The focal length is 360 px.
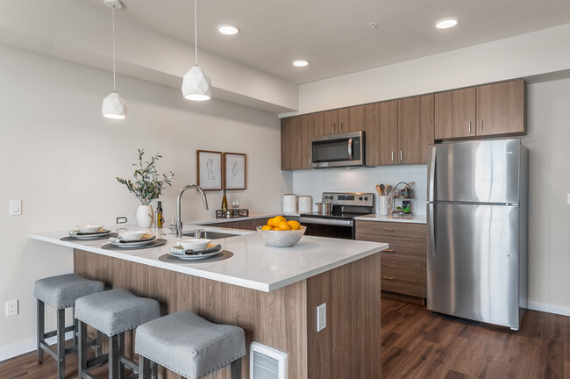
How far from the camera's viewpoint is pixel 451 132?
364 cm

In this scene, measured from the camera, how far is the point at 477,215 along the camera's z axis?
10.0 ft

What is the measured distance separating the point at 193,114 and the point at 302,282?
9.67 ft

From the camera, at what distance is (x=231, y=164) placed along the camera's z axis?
14.3ft

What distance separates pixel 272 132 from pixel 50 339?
339 centimetres

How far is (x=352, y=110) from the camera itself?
4.37m

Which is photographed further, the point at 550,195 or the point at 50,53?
the point at 550,195

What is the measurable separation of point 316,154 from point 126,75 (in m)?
2.41

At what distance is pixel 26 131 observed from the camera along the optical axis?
2.67m

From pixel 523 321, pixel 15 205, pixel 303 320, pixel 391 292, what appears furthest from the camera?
pixel 391 292

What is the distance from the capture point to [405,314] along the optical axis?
3365 mm

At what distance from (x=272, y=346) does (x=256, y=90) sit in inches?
125

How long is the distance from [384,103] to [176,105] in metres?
2.32

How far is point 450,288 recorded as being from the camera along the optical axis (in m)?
3.21

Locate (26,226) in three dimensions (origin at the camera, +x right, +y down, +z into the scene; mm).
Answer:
(-1939, 280, 2678)

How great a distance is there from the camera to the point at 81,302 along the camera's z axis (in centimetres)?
202

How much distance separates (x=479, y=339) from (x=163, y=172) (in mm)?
3198

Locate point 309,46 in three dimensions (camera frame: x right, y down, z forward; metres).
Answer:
(0.24, -1.41, 3.51)

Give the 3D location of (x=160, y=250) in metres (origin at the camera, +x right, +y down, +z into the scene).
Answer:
(-0.68, 0.34, 1.97)

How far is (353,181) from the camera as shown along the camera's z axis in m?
4.73

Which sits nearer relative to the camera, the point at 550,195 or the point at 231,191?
the point at 550,195

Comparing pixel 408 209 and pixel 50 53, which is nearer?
pixel 50 53

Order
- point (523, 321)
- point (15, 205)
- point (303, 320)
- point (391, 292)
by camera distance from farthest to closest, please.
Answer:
point (391, 292) > point (523, 321) > point (15, 205) > point (303, 320)
